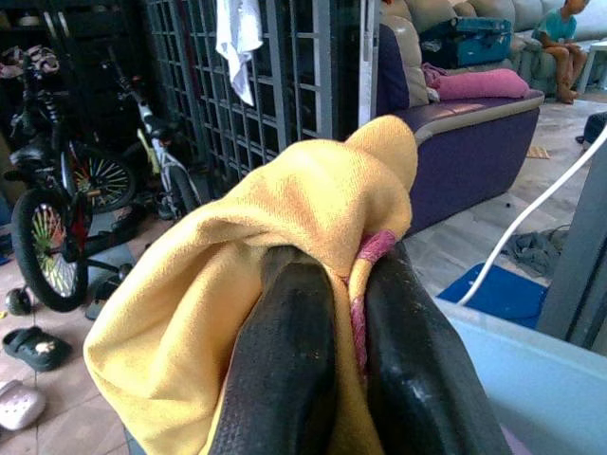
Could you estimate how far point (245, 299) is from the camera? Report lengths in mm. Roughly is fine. 98mm.
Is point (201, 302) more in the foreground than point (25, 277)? Yep.
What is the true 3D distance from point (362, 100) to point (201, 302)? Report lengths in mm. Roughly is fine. 1109mm.
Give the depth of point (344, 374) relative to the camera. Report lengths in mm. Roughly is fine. 64mm.
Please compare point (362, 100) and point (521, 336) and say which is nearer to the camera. Point (521, 336).
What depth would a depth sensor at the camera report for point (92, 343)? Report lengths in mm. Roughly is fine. 105mm.
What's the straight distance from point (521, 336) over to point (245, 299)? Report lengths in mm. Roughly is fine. 333mm.
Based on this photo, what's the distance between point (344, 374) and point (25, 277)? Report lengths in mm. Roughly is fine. 1345mm.
